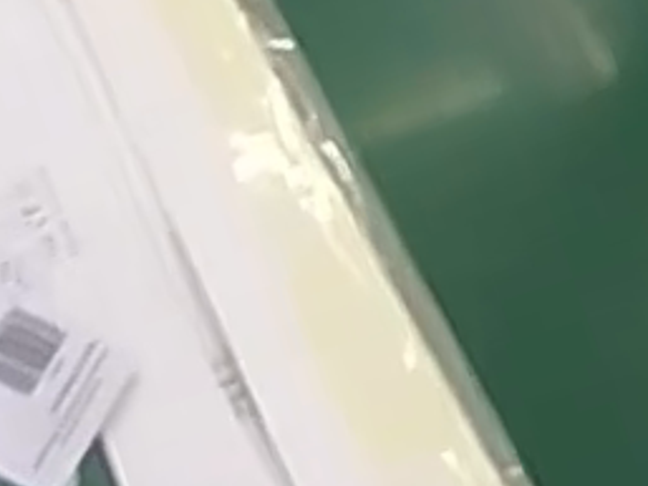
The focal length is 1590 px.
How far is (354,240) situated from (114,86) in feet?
0.370

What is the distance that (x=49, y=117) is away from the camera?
1.919ft

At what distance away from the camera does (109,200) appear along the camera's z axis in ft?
1.861

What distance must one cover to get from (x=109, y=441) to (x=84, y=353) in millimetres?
33

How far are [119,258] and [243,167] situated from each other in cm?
5.7

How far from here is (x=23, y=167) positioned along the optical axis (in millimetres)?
572

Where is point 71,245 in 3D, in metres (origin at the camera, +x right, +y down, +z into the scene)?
(-0.089, 0.001, 0.554)

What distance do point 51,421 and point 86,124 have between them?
126 millimetres

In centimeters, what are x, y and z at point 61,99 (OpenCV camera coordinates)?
(-9.8, -5.4, 59.0)

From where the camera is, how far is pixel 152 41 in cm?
60.6

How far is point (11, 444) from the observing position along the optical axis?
50.5 cm

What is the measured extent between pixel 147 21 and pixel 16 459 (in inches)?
7.59

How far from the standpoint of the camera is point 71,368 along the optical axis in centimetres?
52.0

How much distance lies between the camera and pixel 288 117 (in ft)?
1.948

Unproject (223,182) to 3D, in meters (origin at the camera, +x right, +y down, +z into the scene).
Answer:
(-0.036, -0.022, 0.569)

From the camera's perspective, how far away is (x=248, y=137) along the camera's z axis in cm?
58.0

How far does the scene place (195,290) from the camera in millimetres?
550
